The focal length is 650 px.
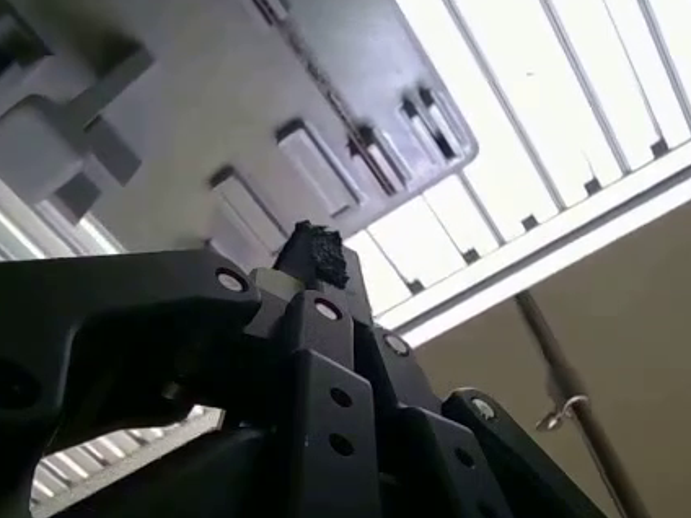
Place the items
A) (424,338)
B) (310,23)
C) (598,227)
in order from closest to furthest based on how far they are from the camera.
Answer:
(310,23)
(598,227)
(424,338)

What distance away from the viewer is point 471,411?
0.110 m

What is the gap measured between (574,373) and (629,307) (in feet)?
2.712

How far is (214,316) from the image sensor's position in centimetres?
10.1

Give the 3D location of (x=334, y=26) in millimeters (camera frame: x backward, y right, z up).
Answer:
(-327, -6, 116)

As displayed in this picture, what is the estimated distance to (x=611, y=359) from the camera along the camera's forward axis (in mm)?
1392

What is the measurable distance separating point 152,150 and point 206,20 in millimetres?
76

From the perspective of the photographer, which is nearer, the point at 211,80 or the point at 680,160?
the point at 211,80

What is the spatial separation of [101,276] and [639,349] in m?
1.456

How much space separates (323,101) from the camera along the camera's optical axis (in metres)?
0.345

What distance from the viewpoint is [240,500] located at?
7.3cm

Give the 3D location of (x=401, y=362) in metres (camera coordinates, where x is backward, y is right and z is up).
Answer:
(-0.119, 0.010, -0.019)

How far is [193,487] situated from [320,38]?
29.2 cm

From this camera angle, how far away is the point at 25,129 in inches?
8.24

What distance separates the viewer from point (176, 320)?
0.096m

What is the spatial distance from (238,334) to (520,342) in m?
1.405

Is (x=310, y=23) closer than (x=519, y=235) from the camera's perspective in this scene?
Yes

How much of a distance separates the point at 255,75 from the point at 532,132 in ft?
0.509

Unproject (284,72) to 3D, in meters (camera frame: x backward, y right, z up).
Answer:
(-0.337, -0.032, 0.096)

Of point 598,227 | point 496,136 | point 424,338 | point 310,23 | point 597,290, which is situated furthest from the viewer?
point 597,290

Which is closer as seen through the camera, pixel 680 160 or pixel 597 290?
pixel 680 160

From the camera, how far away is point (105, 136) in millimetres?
337

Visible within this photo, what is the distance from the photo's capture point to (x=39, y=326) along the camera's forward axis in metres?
0.076
